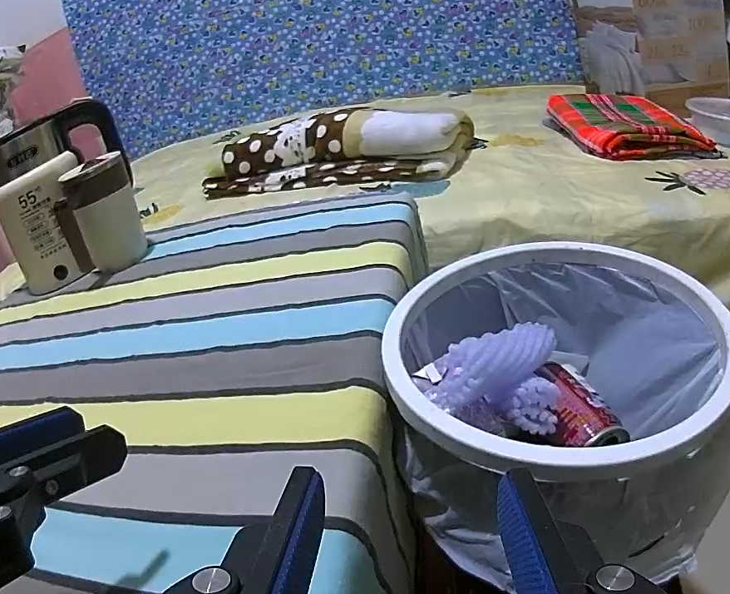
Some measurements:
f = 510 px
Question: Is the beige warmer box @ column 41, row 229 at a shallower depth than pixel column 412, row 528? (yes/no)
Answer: no

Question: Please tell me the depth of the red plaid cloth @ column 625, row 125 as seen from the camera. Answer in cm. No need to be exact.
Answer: 82 cm

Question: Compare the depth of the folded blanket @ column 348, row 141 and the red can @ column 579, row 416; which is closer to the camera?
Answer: the red can

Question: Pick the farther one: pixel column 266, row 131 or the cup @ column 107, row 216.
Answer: pixel column 266, row 131

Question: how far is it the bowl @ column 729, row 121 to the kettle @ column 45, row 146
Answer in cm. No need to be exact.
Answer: 122 cm

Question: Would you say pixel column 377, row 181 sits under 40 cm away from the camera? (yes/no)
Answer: no

